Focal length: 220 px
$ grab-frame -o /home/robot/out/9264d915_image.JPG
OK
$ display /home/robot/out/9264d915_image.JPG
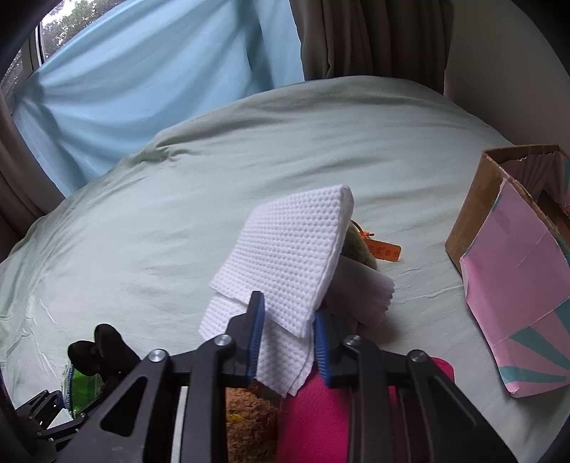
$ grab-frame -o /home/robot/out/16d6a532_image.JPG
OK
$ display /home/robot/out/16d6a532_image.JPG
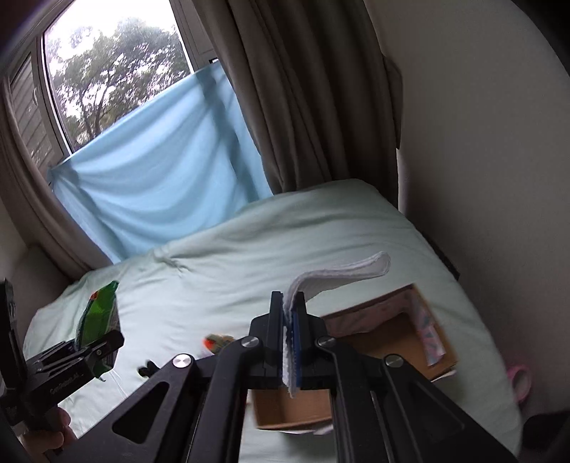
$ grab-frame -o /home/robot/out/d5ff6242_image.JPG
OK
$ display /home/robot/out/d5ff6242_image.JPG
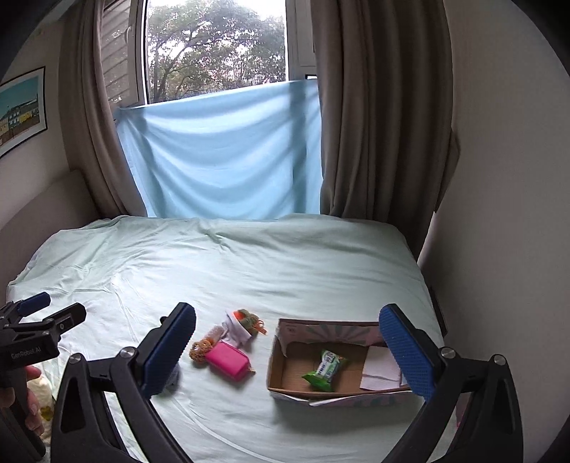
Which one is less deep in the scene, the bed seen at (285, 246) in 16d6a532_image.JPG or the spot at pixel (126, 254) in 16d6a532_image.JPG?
bed seen at (285, 246) in 16d6a532_image.JPG

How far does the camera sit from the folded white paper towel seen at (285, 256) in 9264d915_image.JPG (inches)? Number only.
5.0

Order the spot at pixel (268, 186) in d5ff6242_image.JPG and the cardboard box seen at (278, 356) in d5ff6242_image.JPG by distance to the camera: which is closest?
cardboard box seen at (278, 356) in d5ff6242_image.JPG

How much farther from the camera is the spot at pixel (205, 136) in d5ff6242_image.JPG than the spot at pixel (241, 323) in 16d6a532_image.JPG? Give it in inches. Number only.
19.6

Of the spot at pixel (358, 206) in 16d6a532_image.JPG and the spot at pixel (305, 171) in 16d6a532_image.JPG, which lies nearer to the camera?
spot at pixel (358, 206) in 16d6a532_image.JPG

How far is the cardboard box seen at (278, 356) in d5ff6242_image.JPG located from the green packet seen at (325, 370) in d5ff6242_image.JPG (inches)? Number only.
4.3

